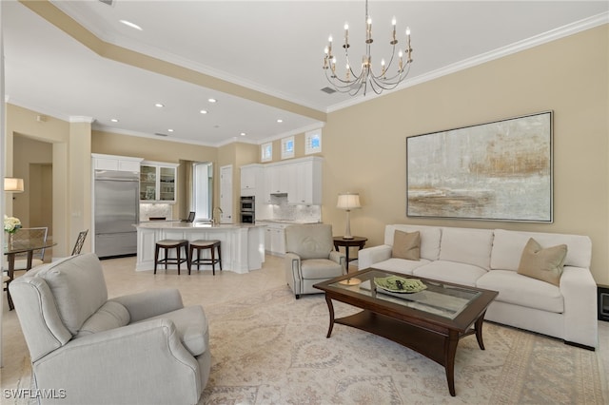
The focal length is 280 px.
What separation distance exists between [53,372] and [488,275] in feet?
12.6

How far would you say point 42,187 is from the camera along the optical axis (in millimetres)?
8391

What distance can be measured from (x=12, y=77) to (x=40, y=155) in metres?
5.13

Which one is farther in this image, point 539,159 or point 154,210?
point 154,210

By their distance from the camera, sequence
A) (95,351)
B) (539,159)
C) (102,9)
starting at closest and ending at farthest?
(95,351) → (102,9) → (539,159)

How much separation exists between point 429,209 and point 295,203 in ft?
10.2

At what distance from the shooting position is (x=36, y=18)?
273 centimetres

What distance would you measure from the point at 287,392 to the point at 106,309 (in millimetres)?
1374

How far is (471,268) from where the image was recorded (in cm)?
353

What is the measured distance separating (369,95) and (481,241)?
3.23m

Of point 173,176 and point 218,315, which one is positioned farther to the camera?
point 173,176

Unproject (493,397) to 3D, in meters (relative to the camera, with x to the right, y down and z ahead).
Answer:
(1.28, 1.33, 1.93)

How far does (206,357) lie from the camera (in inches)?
73.5

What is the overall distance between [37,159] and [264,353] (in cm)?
931

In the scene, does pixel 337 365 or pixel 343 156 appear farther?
pixel 343 156

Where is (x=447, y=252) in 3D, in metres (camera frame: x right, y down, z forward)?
(2.00, 0.70, 3.97)

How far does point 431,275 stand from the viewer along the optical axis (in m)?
3.46

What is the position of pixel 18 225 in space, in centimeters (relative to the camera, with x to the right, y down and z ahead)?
(-344, 28, 342)

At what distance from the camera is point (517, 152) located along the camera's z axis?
372 cm

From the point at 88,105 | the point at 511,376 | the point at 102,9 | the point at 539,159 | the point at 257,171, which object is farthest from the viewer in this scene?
the point at 257,171

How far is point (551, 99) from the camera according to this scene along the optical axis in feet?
11.6

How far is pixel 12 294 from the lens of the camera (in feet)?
4.79

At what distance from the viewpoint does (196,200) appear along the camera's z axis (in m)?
9.62
